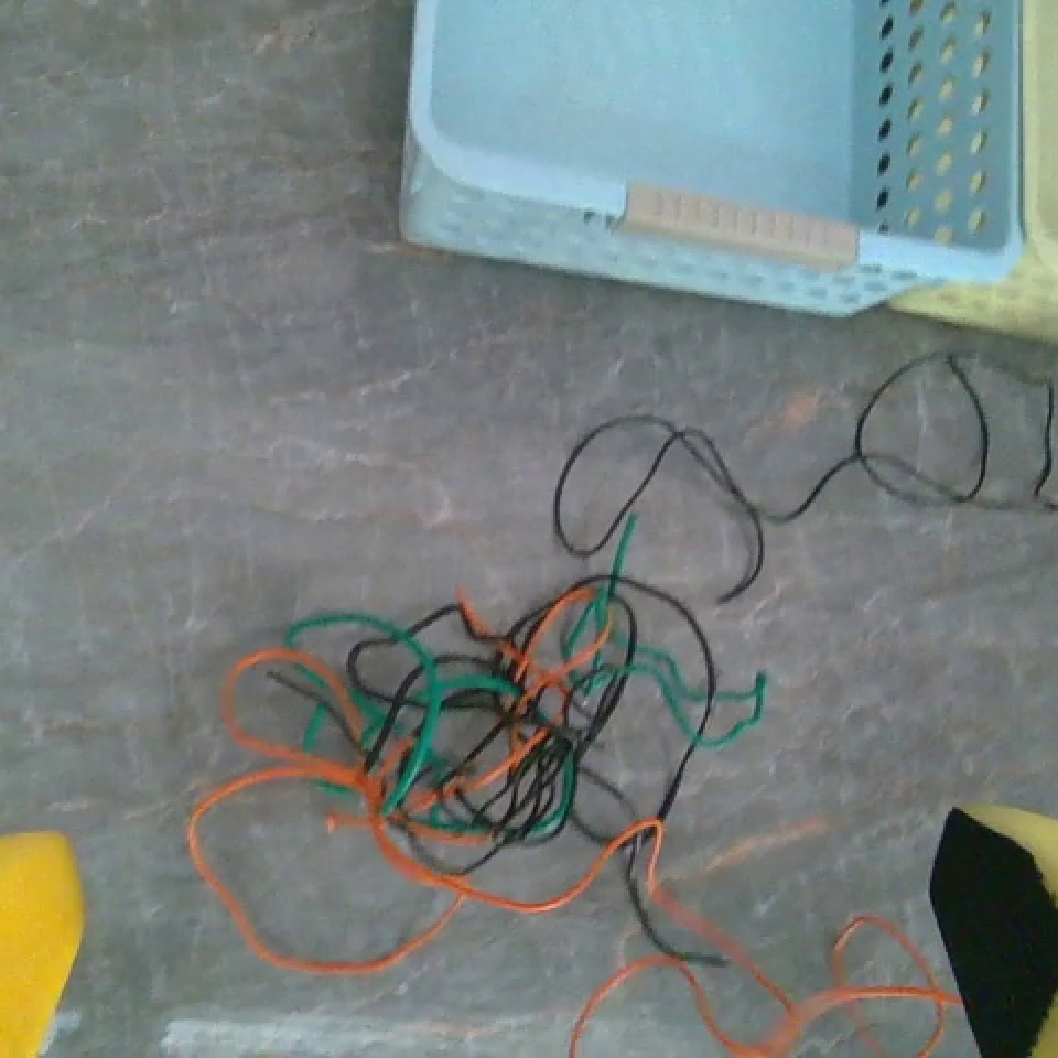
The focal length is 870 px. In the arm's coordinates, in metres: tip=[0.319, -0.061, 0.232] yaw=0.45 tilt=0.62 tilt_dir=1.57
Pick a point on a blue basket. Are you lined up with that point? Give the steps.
Blue basket: at (807, 155)
Where the gripper would land if it went straight down: (320, 693)
Gap right in the picture ≈ 0.198 m
Gap up in the picture ≈ 0.219 m
Picture right, in the arm's axes = (cos(yaw), sin(yaw)) = (cos(0.45), sin(0.45)) = (0.900, 0.435)
Picture up, in the arm's axes = (-sin(yaw), cos(yaw)) = (-0.435, 0.900)
Move = gap right · picture right + gap up · picture up = 0.198 · (0.900, 0.435) + 0.219 · (-0.435, 0.900) = (0.083, 0.283) m
Goal = tip + move = (0.319, -0.061) + (0.083, 0.283) = (0.402, 0.222) m
Distance to move = √(0.083² + 0.283²) = 0.295 m
Lined up (within 0.02 m)? 0.295 ≥ 0.02, so no
